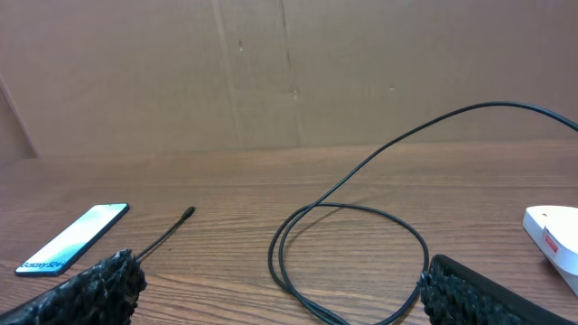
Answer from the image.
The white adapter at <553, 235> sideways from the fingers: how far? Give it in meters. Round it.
0.25 m to the right
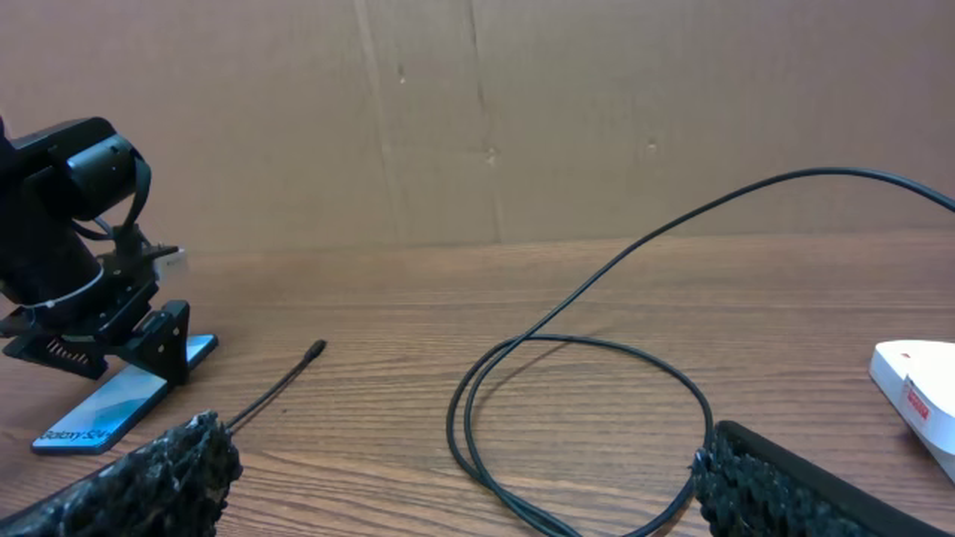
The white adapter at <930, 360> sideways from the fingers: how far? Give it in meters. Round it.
0.29 m to the right
